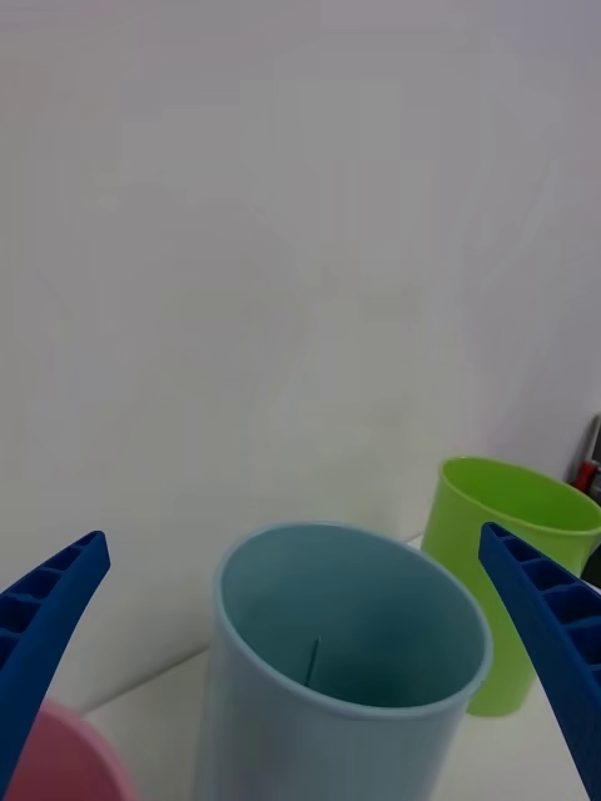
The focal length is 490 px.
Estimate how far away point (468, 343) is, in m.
0.693
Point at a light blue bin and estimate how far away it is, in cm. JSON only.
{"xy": [344, 662], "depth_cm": 38.7}
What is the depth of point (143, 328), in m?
0.352
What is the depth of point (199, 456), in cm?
42.3
